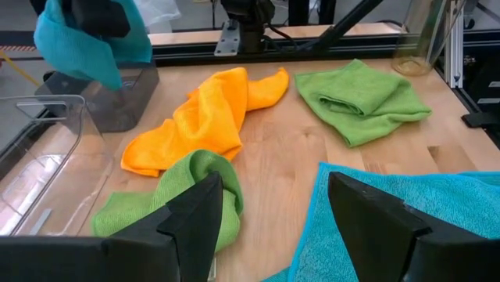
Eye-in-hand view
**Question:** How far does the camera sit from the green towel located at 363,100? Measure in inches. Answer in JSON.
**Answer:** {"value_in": 15.4}

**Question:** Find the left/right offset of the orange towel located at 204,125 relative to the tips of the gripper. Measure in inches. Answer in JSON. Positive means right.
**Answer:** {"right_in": -2.9}

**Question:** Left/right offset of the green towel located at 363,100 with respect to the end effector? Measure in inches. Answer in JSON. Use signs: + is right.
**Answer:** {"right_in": 6.4}

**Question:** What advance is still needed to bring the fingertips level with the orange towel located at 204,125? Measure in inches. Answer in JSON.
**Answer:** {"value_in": 8.9}

